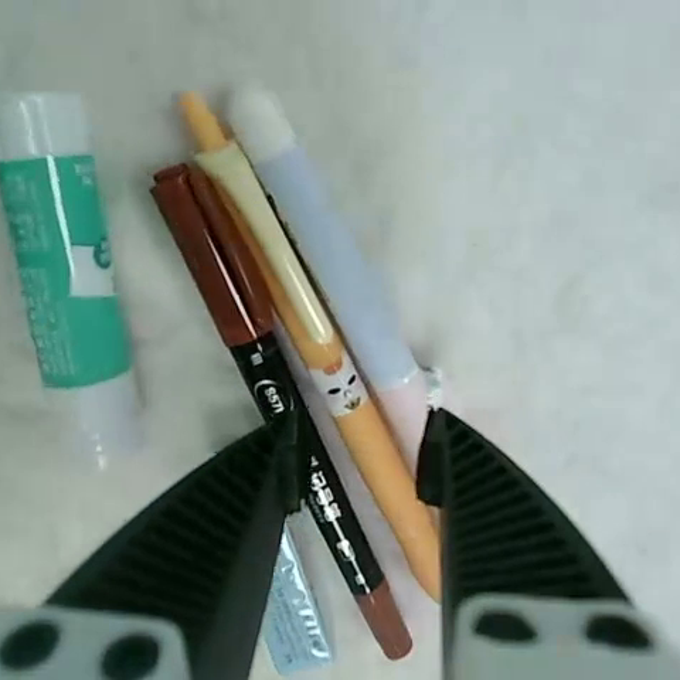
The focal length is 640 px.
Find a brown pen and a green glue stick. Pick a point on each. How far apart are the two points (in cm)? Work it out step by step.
Brown pen: at (252, 376), depth ~ 15.4 cm
Green glue stick: at (60, 271), depth ~ 13.7 cm
Gap in the image plane ~ 4.5 cm
Depth gap = 15.4 - 13.7 = 1.7 cm
Straight-line distance = sqrt(gap in the image plane**2 + depth gap**2) = sqrt(4.5**2 + 1.7**2) = 4.8 cm
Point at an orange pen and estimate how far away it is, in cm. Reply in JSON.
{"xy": [309, 349], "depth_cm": 15.1}
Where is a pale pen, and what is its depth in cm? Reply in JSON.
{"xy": [330, 276], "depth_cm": 15.5}
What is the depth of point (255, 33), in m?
0.141
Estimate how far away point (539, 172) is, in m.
0.150
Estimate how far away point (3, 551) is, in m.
0.173
